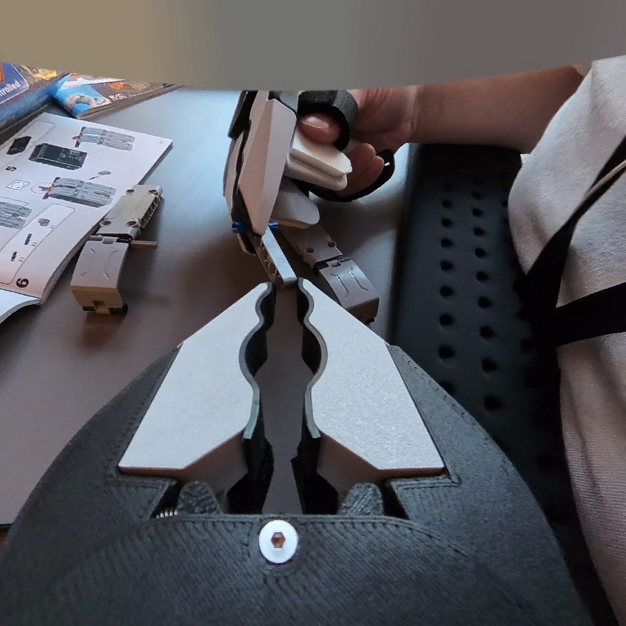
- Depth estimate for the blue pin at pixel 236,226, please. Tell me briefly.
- About 0.154 m from the camera.
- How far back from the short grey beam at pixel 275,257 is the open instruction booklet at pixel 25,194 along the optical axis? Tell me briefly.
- Around 0.077 m deeper.
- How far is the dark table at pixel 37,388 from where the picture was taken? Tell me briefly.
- Around 0.160 m.
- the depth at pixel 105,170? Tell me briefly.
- 0.252 m from the camera.
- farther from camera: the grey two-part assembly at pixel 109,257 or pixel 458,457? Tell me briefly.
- The farther one is the grey two-part assembly at pixel 109,257.
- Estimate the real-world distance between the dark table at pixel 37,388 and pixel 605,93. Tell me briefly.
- Looks like 0.345 m.
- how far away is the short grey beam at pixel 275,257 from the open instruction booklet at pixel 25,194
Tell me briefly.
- Just about 0.216 m.
